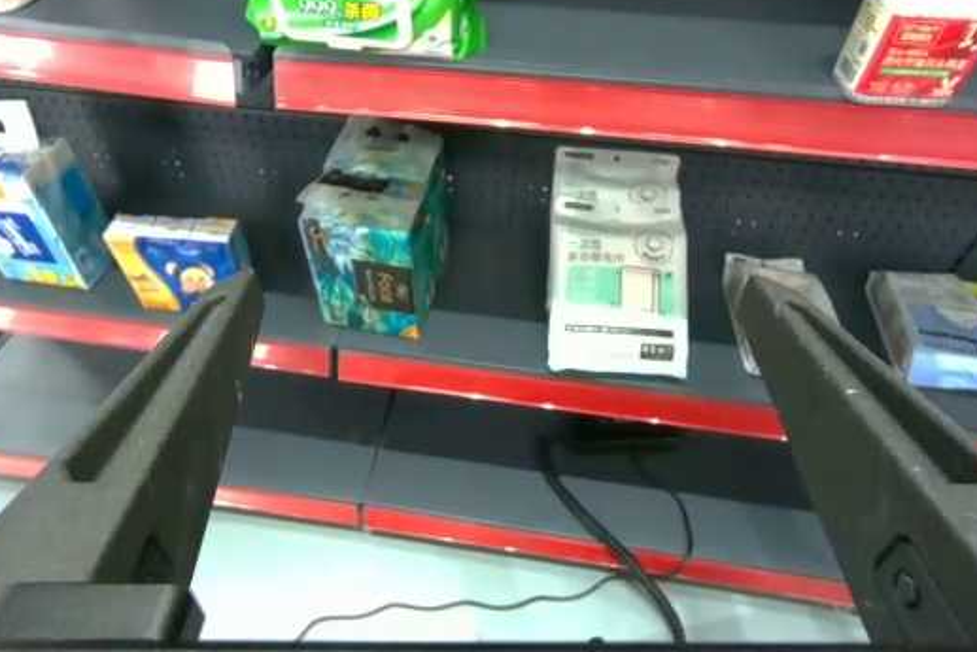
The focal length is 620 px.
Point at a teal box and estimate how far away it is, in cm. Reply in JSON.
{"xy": [19, 195], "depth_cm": 74.9}
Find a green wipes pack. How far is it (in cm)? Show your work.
Pixel: (342, 10)
Edges: (246, 15), (477, 15)
Apparent size = 477 - 246 = 231 px
True size ≈ 19.1 cm
Distance = focal length × true size / apparent size = 620 × 19.1 / 231 = 51.3 cm
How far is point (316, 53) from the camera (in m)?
0.509
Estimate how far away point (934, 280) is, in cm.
85.0
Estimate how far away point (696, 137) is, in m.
0.490
